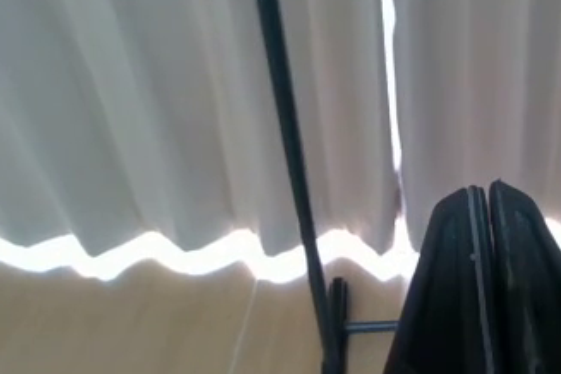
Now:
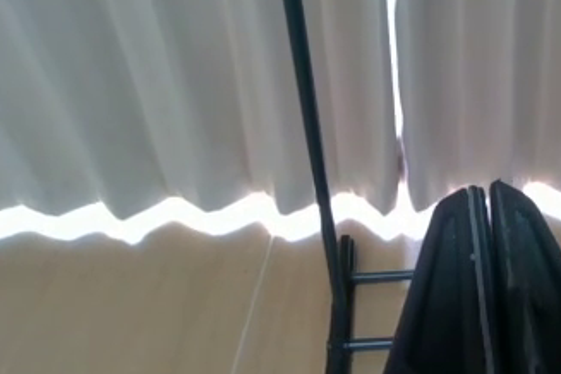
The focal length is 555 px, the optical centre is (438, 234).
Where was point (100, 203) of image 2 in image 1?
[71, 235]
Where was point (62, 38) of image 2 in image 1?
[23, 63]
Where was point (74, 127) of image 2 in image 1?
[40, 159]
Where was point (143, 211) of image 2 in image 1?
[116, 247]
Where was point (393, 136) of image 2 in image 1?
[390, 168]
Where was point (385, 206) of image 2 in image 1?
[381, 245]
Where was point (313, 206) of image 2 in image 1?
[302, 243]
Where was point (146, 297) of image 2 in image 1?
[118, 345]
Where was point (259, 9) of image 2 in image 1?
[242, 33]
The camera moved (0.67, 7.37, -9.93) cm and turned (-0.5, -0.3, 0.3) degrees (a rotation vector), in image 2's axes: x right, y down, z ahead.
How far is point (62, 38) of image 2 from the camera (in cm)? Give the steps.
Same point in image 1: (23, 63)
Lens distortion: small
Corrected for the turn = (23, 63) rotated by (0.5, 0.3, -0.3) degrees = (25, 61)
Disparity in x = 25 - 62 = -37 px
Pixels from centre = 25 - 438 = -413 px
Depth = (focal length · move right - pixels from centre · move ahead) / disparity = (555 · 0.67 - (-413) · (-9.93)) / (-37) = (371.85 - 4101.09) / (-37) = -3729.24 / (-37) = 100.8 cm
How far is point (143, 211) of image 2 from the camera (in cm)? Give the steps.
Same point in image 1: (116, 247)
Lens distortion: small
Corrected for the turn = (116, 247) rotated by (0.5, 0.3, -0.3) degrees = (120, 244)
Disparity in y = 244 - 211 = 33 px
Pixels from centre = 244 - 234 = 10 px
Depth = (focal length · move down - pixels from centre · move ahead) / disparity = (555 · 7.37 - 10 · (-9.93)) / 33 = (4090.35 - (-99.3)) / 33 = 4189.65 / 33 = 127.0 cm
